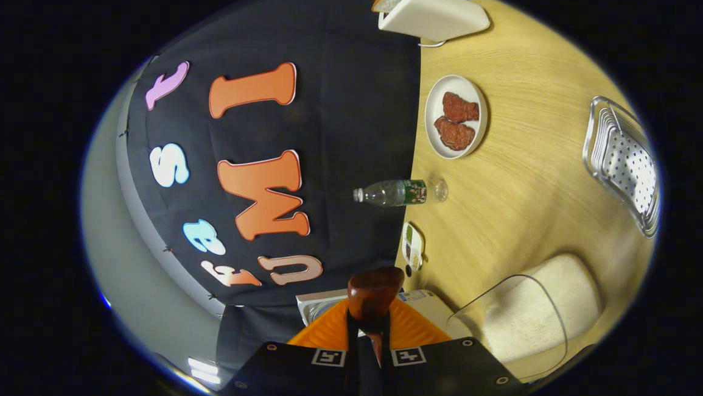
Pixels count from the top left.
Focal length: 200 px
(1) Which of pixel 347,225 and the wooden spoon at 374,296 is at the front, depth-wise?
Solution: The wooden spoon at 374,296.
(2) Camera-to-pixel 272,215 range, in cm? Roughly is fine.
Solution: About 71 cm.
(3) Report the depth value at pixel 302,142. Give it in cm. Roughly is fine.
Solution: About 59 cm.
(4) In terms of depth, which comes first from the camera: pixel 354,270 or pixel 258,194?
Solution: Pixel 258,194.
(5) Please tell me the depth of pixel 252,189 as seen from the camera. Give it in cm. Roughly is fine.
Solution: About 65 cm.
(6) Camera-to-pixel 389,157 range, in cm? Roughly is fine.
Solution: About 66 cm.
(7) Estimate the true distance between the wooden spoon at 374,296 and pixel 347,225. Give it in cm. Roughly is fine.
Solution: About 70 cm.
